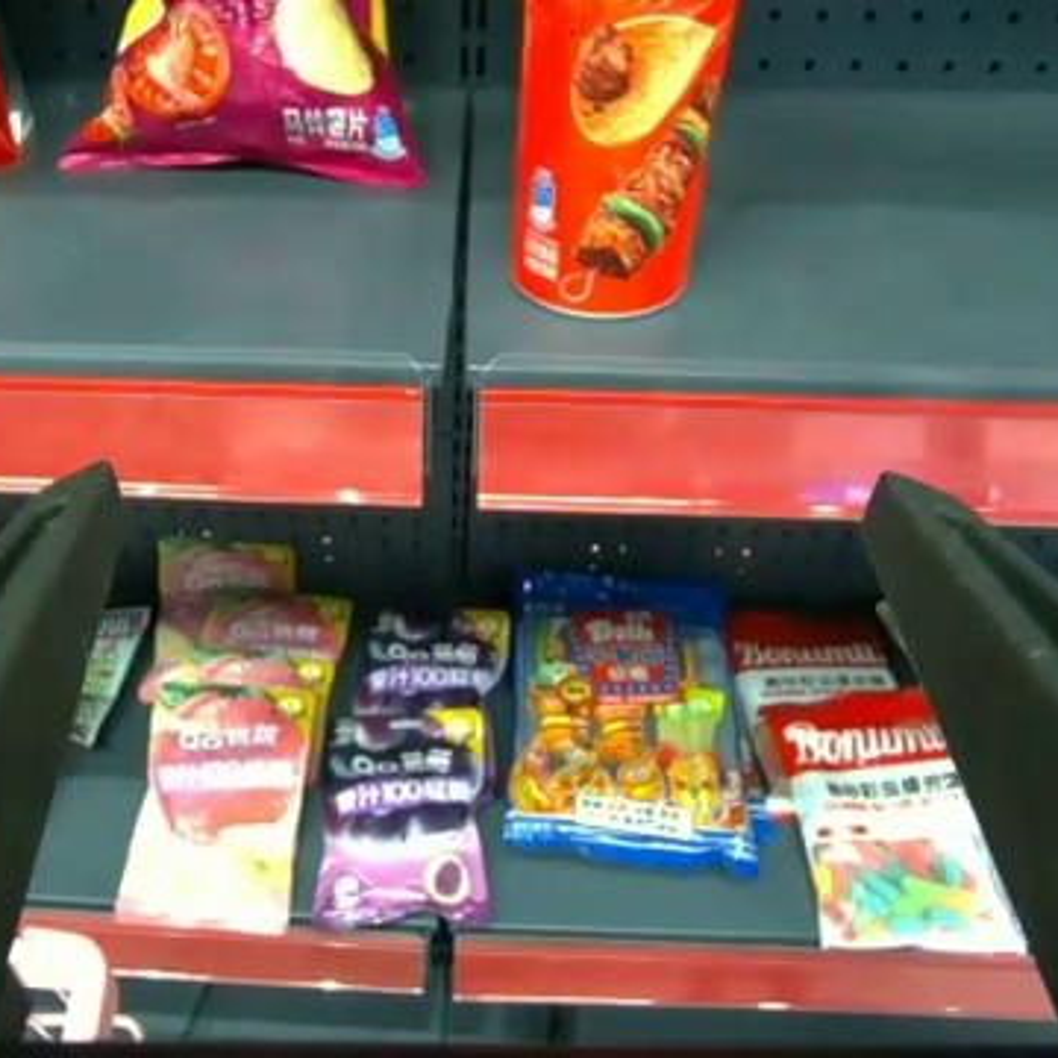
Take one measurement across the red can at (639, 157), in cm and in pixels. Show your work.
Physical size ≈ 6.2 cm
Edge pixels: (519, 150), (707, 161)
Apparent size = √((707 - 519)² + (161 - 150)²) = 188 px
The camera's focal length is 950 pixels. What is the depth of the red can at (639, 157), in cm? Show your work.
Distance = focal length × physical size / apparent size = 950 × 6.2 / 188 = 31.3 cm
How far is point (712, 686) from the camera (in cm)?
68.2
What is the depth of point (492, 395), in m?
0.304
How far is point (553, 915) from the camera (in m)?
0.590
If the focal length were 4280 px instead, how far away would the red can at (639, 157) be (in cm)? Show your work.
Distance = focal length × physical size / apparent size = 4280 × 6.2 / 188 = 141.1 cm
